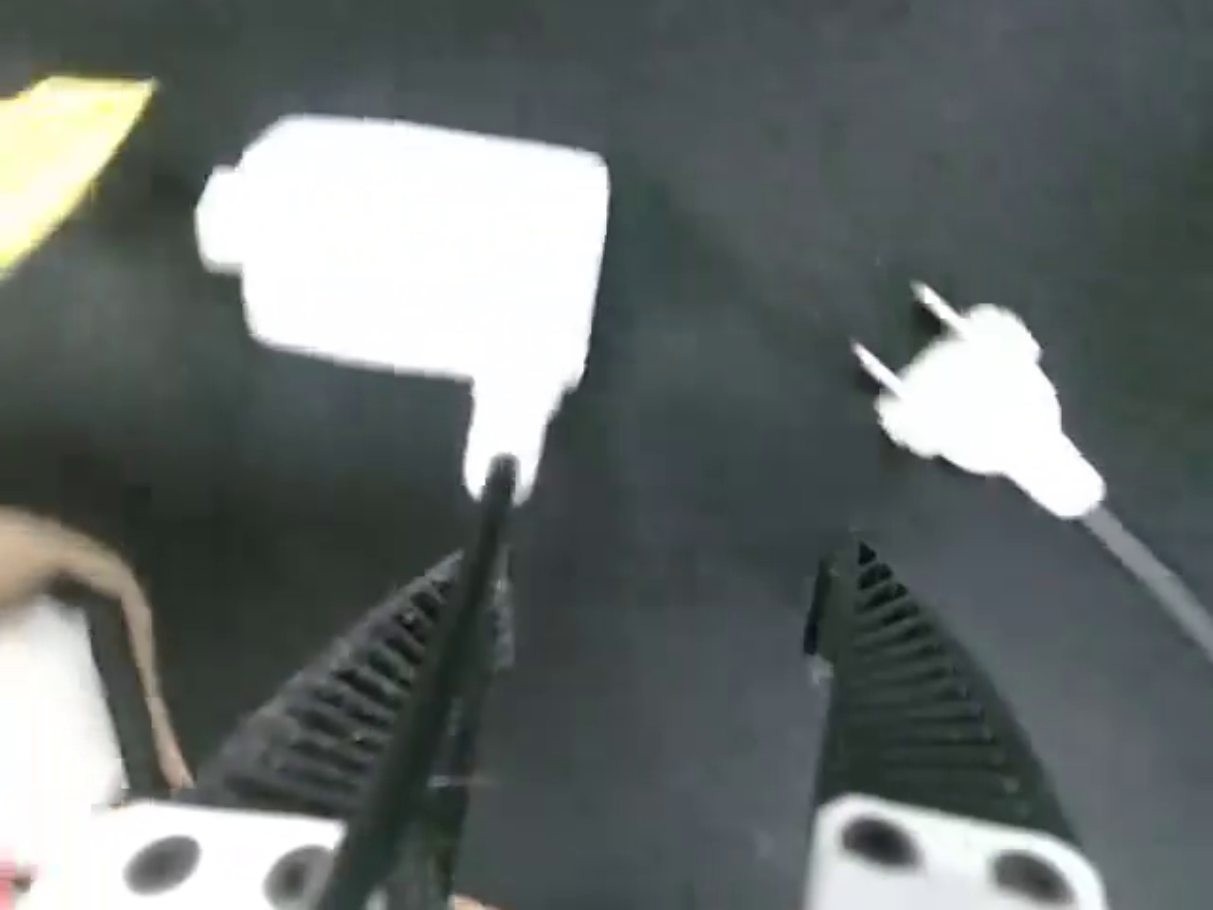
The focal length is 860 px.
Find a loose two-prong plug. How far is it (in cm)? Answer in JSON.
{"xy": [977, 399], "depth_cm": 13.8}
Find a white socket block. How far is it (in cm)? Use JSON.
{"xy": [410, 239], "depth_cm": 12.1}
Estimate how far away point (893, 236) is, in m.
0.13
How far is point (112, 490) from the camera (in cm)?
16.1
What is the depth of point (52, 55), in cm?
12.5
